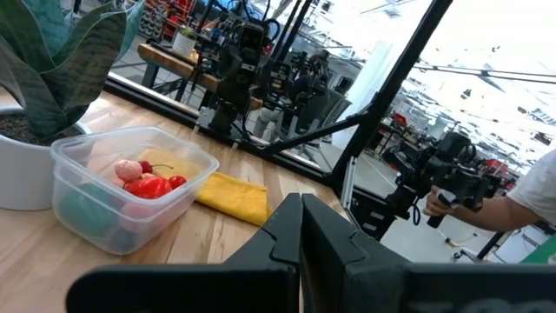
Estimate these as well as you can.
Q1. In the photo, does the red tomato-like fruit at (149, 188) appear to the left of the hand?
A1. Yep.

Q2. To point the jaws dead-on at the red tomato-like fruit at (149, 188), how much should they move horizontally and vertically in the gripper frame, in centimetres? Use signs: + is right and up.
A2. -16.3, -8.9

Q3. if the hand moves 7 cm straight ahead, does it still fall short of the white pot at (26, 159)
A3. Yep.

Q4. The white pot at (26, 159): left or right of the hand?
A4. left

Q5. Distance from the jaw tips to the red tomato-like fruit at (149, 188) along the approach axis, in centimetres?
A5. 20.1

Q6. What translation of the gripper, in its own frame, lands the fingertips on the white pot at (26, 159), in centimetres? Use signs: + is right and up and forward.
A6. -25.0, -3.5, 15.0

